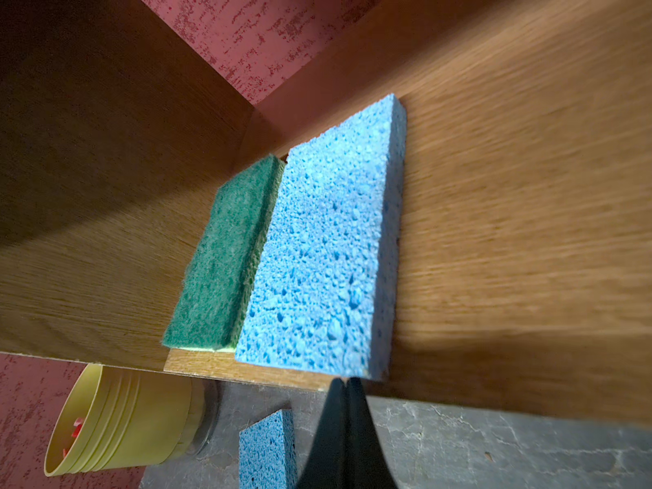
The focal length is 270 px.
Which is nearer to us in this shot, the point at x=141, y=31 or the point at x=178, y=449? Tell me briefly. The point at x=141, y=31 is in front.
Say which is nearer to the lens: the point at x=175, y=291 or the point at x=400, y=364. Tell me briefly. The point at x=400, y=364, I think.
Determine the distance from the point at x=178, y=449 to the point at x=593, y=98. Tell me briefly. Just about 20.1 inches.
Quick one: depth of the point at x=89, y=237? Tell me briefly. Somewhere near 7.4 inches.
I'd like to know which is nearer the camera: the point at x=593, y=98 or the point at x=158, y=150. Tell me briefly. The point at x=593, y=98 is nearer the lens.
